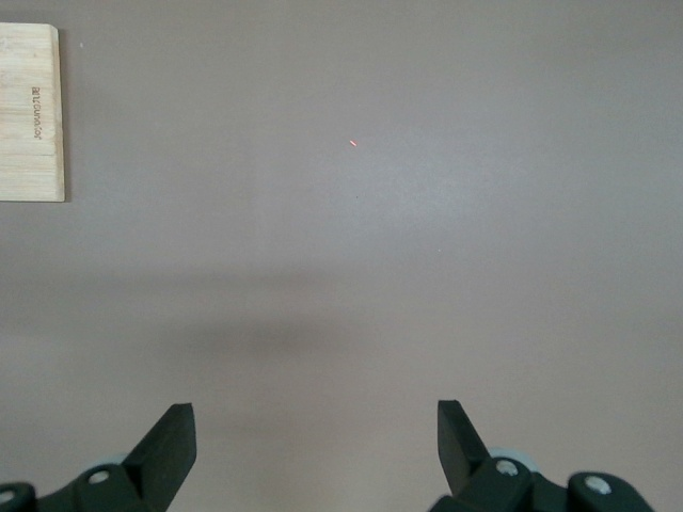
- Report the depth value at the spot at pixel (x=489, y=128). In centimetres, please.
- 58.0 centimetres.
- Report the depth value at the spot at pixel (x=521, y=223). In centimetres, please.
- 59.3 centimetres.
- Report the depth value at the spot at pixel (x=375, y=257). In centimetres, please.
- 59.7 centimetres.
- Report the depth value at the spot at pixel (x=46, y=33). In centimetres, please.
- 55.4 centimetres.
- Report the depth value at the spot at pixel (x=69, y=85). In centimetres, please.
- 57.4 centimetres.
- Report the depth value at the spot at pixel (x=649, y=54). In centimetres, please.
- 57.1 centimetres.
